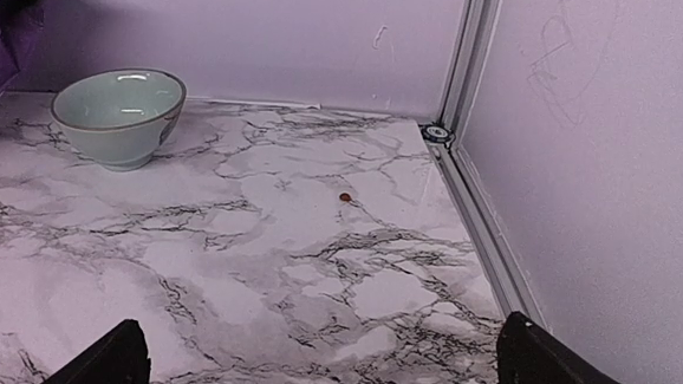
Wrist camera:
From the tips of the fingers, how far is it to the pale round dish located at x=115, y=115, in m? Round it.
0.33 m
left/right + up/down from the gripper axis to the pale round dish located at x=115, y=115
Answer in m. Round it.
0.19 m to the left, 0.04 m down
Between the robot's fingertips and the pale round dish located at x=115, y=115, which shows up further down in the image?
the robot's fingertips
